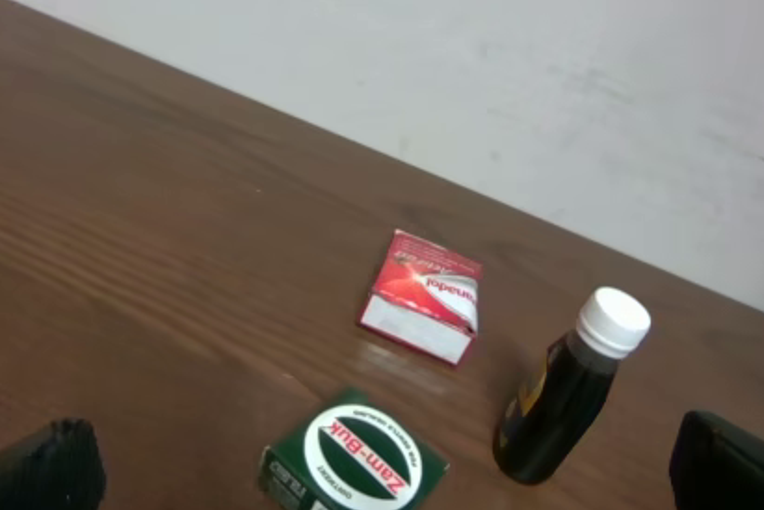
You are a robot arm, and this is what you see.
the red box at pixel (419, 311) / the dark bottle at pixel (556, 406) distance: 10.1 centimeters
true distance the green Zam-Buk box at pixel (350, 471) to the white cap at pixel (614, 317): 13.7 centimeters
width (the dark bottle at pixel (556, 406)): 3.3 centimeters
